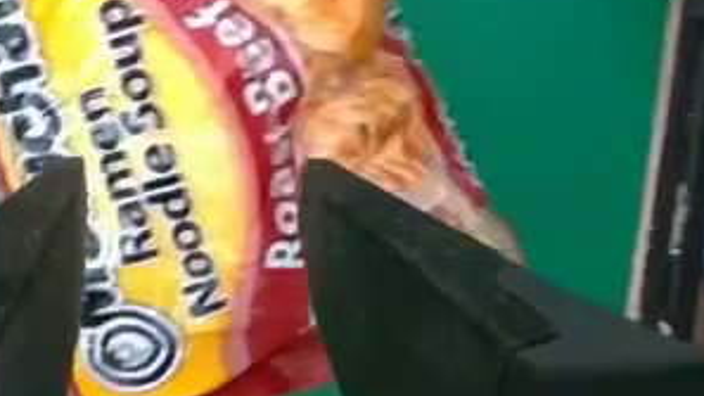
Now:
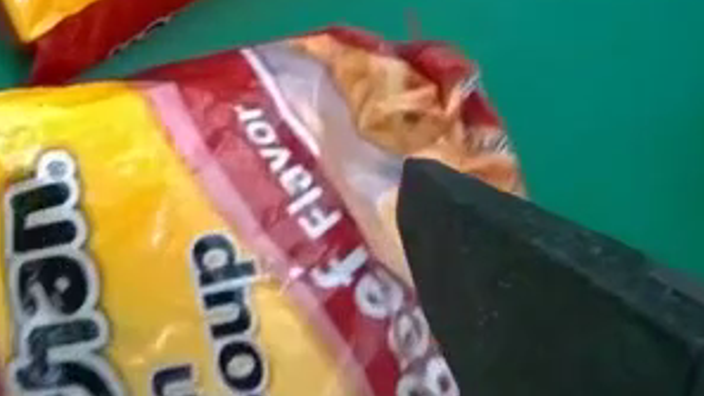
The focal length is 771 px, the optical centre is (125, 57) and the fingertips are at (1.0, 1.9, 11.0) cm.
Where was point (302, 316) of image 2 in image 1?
[177, 48]
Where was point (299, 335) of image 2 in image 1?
[177, 61]
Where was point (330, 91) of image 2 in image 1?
out of view
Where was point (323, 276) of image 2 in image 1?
[193, 20]
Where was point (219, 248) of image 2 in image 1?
[118, 7]
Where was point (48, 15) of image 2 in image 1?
out of view
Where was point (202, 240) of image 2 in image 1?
[106, 3]
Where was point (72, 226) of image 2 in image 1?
[16, 1]
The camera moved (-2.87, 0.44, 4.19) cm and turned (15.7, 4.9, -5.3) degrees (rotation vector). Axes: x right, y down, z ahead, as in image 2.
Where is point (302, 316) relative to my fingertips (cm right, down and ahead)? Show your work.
Match in image 1: (177, 48)
Lens distortion: small
Corrected for the turn = (177, 48) rotated by (-15.7, -4.9, 5.3) degrees = (102, 266)
Shift in x = 102 - 302 = -200 px
Pixels from centre = 102 - 125 = -23 px
Depth = (focal length × move right - pixels from centre × move ahead) / shift = (771 × (-2.87) - (-23) × 4.19) / (-200) = (-2212.77 - (-96.37)) / (-200) = -2116.4 / (-200) = 10.6 cm
Right of the camera = (x - centre x) × depth / focal length = (302 - 125) × 10.6 / 771 = 2.4 cm
Down from the camera = (y - centre y) × depth / focal length = (316 - 57) × 10.6 / 771 = 3.6 cm
From the fingertips = (right, down, depth) - fingertips = (2.4, 3.6, 10.6) - (1.0, 1.9, 11.0) = (1.4, 1.7, -0.4) cm
Is that point where the fingertips would close? maybe
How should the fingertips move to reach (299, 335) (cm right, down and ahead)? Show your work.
Match in image 1: (177, 61)
Lens distortion: small
Corrected for the turn = (177, 61) rotated by (-15.7, -4.9, 5.3) degrees = (101, 280)
Shift in x = 101 - 299 = -198 px
Pixels from centre = 101 - 125 = -24 px
Depth = (focal length × move right - pixels from centre × move ahead) / shift = (771 × (-2.87) - (-24) × 4.19) / (-198) = (-2212.77 - (-100.56)) / (-198) = -2112.21 / (-198) = 10.7 cm
Right of the camera = (x - centre x) × depth / focal length = (299 - 125) × 10.7 / 771 = 2.4 cm
Down from the camera = (y - centre y) × depth / focal length = (335 - 57) × 10.7 / 771 = 3.9 cm
From the fingertips = (right, down, depth) - fingertips = (2.4, 3.9, 10.7) - (1.0, 1.9, 11.0) = (1.4, 2.0, -0.3) cm
Is that point where the fingertips would close? maybe
